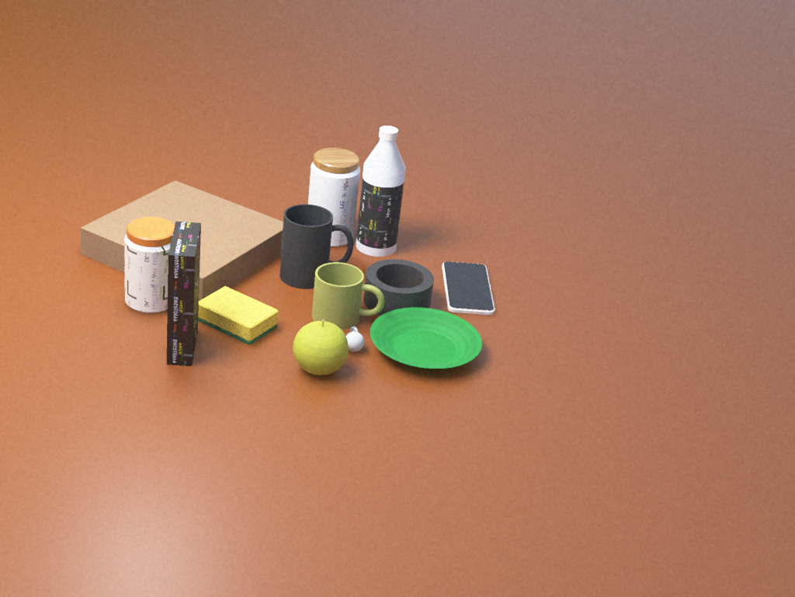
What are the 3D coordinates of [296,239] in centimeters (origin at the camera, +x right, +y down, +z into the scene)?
(-15.7, -9.3, 196.9)

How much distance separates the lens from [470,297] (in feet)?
6.657

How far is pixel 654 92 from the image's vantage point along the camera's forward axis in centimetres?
295.9

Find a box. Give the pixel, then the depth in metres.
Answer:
(223, 234), 2.036 metres

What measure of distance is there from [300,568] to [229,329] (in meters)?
0.501

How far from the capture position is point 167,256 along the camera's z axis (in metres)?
1.858

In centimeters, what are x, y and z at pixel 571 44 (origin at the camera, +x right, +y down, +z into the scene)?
(44.1, -64.2, 319.7)

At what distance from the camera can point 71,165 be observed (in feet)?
7.562

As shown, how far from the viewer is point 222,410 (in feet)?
5.616

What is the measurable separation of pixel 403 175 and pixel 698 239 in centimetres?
60.0

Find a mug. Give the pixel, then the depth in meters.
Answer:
(307, 244), 1.971 meters

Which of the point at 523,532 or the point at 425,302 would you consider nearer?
the point at 523,532

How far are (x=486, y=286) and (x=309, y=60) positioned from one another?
1049 mm

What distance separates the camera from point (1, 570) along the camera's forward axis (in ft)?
4.630

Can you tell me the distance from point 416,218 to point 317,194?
0.795ft

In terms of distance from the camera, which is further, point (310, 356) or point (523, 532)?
point (310, 356)

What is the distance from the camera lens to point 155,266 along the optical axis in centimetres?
185.5

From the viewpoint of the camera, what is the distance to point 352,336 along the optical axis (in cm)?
185.4
